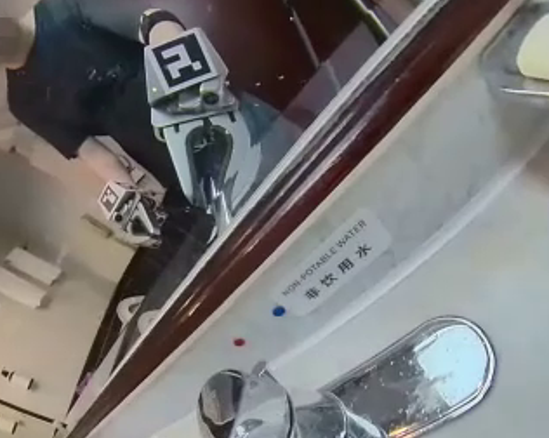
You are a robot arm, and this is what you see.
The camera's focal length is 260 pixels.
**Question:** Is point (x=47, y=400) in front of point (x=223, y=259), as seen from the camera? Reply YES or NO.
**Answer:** NO.

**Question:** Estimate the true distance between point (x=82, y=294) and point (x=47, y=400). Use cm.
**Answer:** It's about 75.4 cm.

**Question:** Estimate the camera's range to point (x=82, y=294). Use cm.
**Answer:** It's 133.6 cm away.

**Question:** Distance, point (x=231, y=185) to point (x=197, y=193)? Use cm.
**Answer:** Straight line: 4.3 cm.

